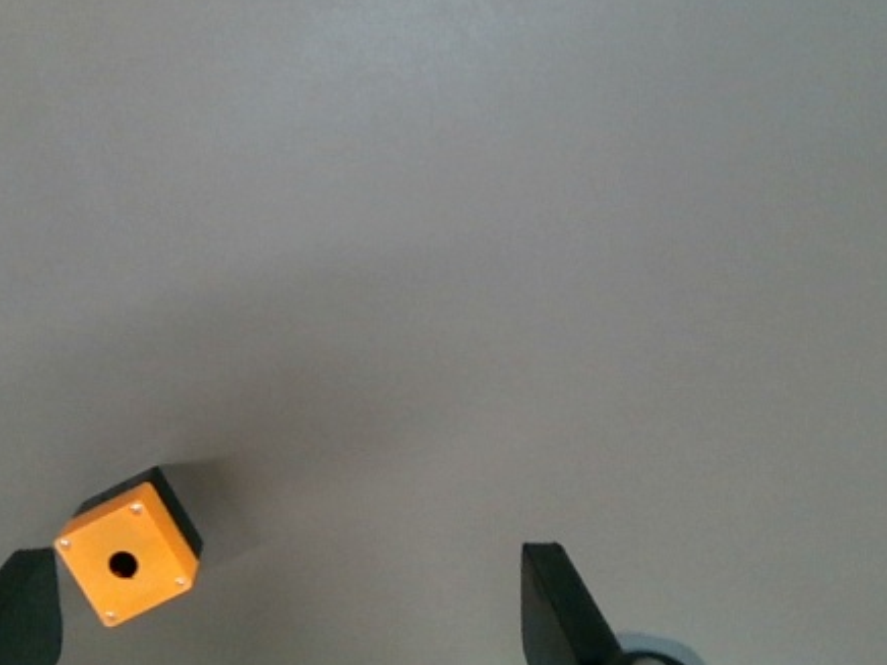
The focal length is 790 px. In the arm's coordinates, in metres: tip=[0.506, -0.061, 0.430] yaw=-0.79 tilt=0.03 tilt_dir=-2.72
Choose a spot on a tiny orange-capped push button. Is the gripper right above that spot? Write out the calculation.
Tiny orange-capped push button: pixel (131, 543)
Going straight down, the gripper lands at: (328, 267)
Gap right in the picture ≈ -0.144 m
Gap up in the picture ≈ -0.188 m
Picture right, in the arm's axes = (cos(yaw), sin(yaw)) = (cos(-0.79), sin(-0.79)) = (0.704, -0.710)
Picture up, in the arm's axes = (-sin(yaw), cos(yaw)) = (0.710, 0.704)
Move = gap right · picture right + gap up · picture up = -0.144 · (0.704, -0.710) + (-0.188) · (0.710, 0.704) = (-0.235, -0.030) m
New position = tip + move = (0.506, -0.061) + (-0.235, -0.030) = (0.271, -0.091) m
Distance to move = √((-0.235)² + (-0.030)²) = 0.237 m
Lined up (within 0.02 m)? 0.237 ≥ 0.02, so no
